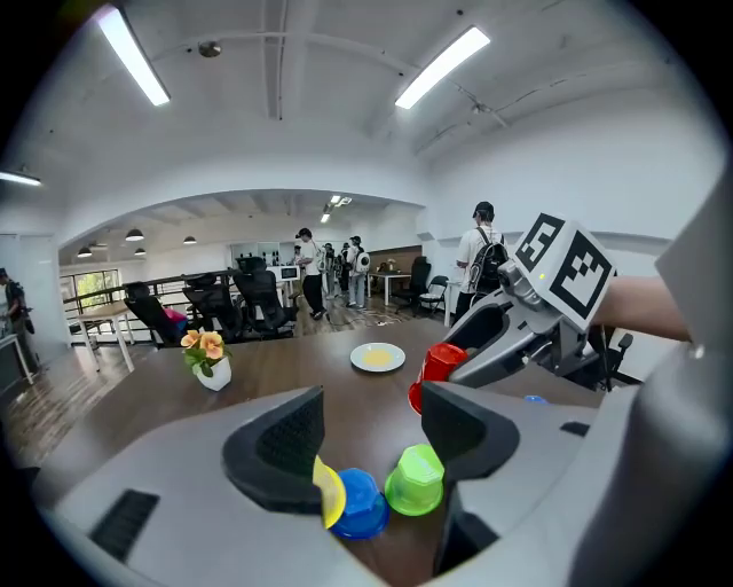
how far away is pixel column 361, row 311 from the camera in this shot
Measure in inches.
139.6 in or so.
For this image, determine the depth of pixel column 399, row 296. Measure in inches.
Somewhere near 145.3 in.
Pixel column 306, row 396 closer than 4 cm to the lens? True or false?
false
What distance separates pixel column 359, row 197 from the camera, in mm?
It's about 2662 mm away.
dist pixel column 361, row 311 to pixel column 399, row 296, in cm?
Around 87.8 cm, point to point.
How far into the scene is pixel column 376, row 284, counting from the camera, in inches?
Close to 194.4 in.
